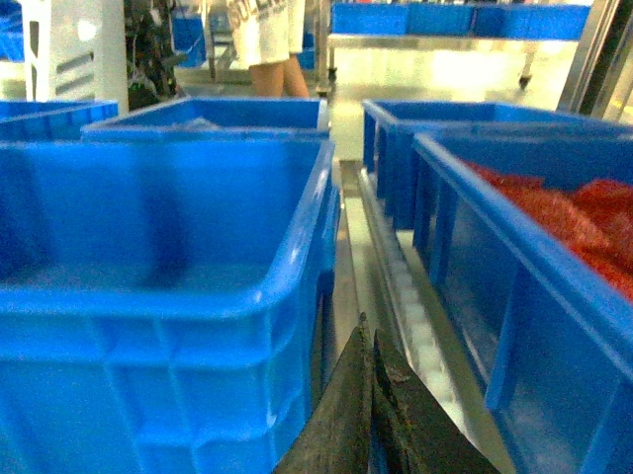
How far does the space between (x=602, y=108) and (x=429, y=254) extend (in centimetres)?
59.6

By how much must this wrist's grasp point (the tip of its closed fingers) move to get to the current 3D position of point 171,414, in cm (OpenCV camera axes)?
(-7.8, 5.3, 7.6)

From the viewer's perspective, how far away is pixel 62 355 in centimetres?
15.9

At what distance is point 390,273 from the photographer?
0.554 meters

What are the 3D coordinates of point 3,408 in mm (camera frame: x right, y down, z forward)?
(-146, 75, 180)

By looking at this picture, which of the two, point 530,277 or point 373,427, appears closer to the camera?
point 373,427

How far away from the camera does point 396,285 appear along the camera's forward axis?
20.49 inches

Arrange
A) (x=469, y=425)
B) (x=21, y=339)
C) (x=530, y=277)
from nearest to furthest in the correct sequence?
(x=21, y=339), (x=530, y=277), (x=469, y=425)

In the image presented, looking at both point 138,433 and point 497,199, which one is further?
point 497,199

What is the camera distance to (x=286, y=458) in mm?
62

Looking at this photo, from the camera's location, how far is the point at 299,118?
0.977 m

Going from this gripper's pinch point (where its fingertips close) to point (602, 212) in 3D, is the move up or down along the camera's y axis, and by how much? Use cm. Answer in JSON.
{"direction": "up", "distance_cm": 6.1}

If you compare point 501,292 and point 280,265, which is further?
point 501,292

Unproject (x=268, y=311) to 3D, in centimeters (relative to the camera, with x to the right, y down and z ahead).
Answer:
(-2.1, 2.6, 15.2)

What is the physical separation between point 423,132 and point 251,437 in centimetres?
49.8

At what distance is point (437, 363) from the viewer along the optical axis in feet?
1.269

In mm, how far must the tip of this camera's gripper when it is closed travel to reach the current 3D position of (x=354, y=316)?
323

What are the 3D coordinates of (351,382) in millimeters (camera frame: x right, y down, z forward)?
(5, 26, 76)

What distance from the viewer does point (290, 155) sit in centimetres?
45.7

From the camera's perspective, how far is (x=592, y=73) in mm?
772

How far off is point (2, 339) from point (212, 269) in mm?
359

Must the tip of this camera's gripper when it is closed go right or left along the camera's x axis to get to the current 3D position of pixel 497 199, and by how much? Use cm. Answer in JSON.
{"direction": "right", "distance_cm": 11.9}

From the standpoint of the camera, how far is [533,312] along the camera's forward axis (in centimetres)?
24.8

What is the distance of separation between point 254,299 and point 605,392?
16.7 centimetres

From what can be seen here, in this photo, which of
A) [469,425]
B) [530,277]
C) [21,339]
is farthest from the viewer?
[469,425]

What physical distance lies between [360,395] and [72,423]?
6.94 inches

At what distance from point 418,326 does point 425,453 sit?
391 millimetres
